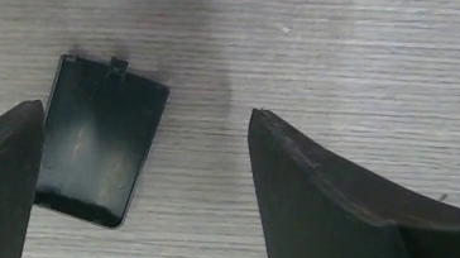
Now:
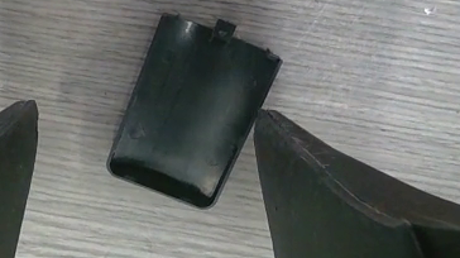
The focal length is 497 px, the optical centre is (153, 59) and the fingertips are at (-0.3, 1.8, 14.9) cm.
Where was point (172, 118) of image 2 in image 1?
[80, 148]
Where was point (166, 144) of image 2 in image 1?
[76, 172]
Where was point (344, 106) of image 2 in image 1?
[228, 120]
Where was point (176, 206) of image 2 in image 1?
[92, 228]
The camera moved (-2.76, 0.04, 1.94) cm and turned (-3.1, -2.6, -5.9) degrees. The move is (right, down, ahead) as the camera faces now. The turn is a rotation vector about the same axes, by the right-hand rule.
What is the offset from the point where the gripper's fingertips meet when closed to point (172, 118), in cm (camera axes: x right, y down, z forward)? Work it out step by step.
In image 1: (80, 148)
Lens distortion: small
Corrected for the turn = (80, 148) rotated by (3.1, 2.6, 5.9) degrees = (96, 113)
Shift in x = 96 - 172 = -76 px
Pixels from centre = 96 - 153 = -57 px
Depth = (focal length · move right - pixels from centre · move ahead) / shift = (497 · (-2.76) - (-57) · 1.94) / (-76) = (-1371.72 - (-110.58)) / (-76) = -1261.14 / (-76) = 16.6 cm
Right of the camera = (x - centre x) · depth / focal length = (172 - 153) · 16.6 / 497 = 0.6 cm
Down from the camera = (y - centre y) · depth / focal length = (118 - 59) · 16.6 / 497 = 2.0 cm
Offset = (right, down, depth) - fingertips = (0.6, 2.0, 16.6) - (-0.3, 1.8, 14.9) = (0.9, 0.2, 1.7) cm
Between the fingers? maybe
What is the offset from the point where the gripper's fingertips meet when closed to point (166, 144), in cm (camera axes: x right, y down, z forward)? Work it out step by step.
In image 1: (76, 172)
Lens distortion: small
Corrected for the turn = (76, 172) rotated by (3.1, 2.6, 5.9) degrees = (90, 136)
Shift in x = 90 - 166 = -76 px
Pixels from centre = 90 - 153 = -63 px
Depth = (focal length · move right - pixels from centre · move ahead) / shift = (497 · (-2.76) - (-63) · 1.94) / (-76) = (-1371.72 - (-122.22)) / (-76) = -1249.5 / (-76) = 16.4 cm
Right of the camera = (x - centre x) · depth / focal length = (166 - 153) · 16.4 / 497 = 0.4 cm
Down from the camera = (y - centre y) · depth / focal length = (144 - 59) · 16.4 / 497 = 2.8 cm
Offset = (right, down, depth) - fingertips = (0.4, 2.8, 16.4) - (-0.3, 1.8, 14.9) = (0.7, 1.0, 1.5) cm
Between the fingers? maybe
